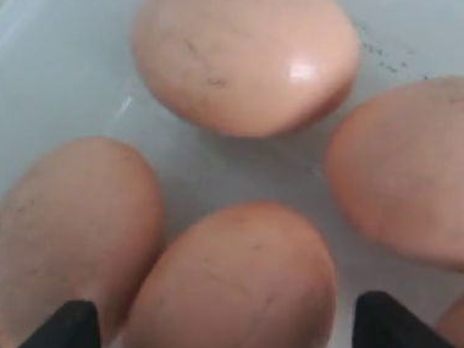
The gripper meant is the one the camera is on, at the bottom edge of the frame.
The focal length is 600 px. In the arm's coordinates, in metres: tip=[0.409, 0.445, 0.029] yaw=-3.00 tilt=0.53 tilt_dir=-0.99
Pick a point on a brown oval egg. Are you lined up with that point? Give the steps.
Brown oval egg: at (246, 48)
Spot straight below the gripper: (225, 343)
Error right in the picture ≈ 0.002 m
Error up in the picture ≈ 0.063 m
Picture right, in the arm's axes = (cos(yaw), sin(yaw)) = (cos(-3.00), sin(-3.00)) = (-0.990, -0.141)
Picture up, in the arm's axes = (-sin(yaw), cos(yaw)) = (0.141, -0.990)
Move = error right · picture right + error up · picture up = 0.002 · (-0.990, -0.141) + 0.063 · (0.141, -0.990) = (0.007, -0.063) m
Target = tip + move = (0.409, 0.445) + (0.007, -0.063) = (0.416, 0.382) m
Length of the move = √(0.007² + (-0.063)²) = 0.063 m
Lined up (within 0.02 m)? 0.063 ≥ 0.02, so no
